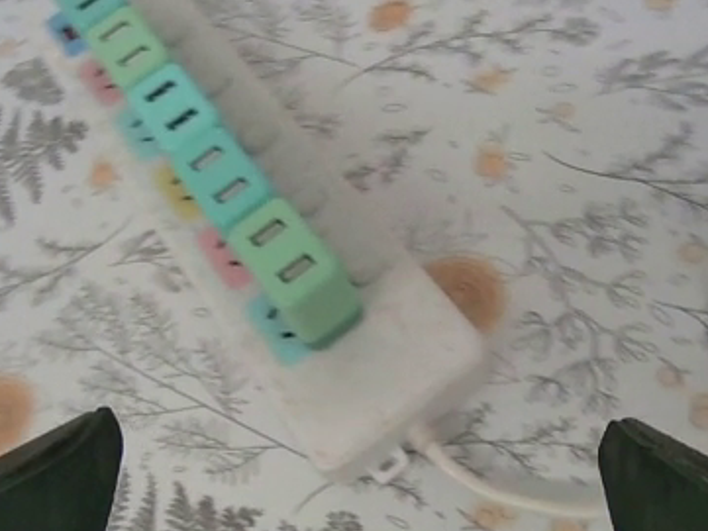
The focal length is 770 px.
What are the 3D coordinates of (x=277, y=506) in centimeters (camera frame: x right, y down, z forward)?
(-3.1, 9.7, 30.3)

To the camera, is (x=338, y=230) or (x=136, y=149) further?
(x=136, y=149)

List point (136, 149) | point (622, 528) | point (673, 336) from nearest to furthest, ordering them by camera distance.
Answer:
point (622, 528) < point (673, 336) < point (136, 149)

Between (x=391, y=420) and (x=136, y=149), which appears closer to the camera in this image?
(x=391, y=420)

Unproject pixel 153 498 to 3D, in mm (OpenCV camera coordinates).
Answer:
(-83, 97, 315)

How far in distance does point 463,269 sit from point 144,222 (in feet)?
0.521

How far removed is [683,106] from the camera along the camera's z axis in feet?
1.134

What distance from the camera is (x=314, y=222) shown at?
0.323 m

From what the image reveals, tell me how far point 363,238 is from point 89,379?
142 mm

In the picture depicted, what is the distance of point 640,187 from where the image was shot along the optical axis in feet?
1.089

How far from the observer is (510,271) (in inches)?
12.88

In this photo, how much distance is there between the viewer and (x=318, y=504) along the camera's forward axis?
0.300 metres

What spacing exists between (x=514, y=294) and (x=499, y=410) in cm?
5.1

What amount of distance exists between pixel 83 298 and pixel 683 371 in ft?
0.879

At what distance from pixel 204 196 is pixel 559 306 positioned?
0.148 m

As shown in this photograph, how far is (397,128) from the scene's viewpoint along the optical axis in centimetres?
37.3

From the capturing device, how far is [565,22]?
380mm

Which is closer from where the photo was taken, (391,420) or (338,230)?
(391,420)

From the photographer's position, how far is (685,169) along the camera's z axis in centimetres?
33.1

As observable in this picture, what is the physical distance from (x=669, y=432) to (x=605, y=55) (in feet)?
0.592

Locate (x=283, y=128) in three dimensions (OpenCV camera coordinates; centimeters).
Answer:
(-3.2, -6.1, 35.6)

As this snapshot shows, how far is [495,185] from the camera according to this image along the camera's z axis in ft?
1.141

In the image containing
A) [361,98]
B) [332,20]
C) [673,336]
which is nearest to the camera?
[673,336]
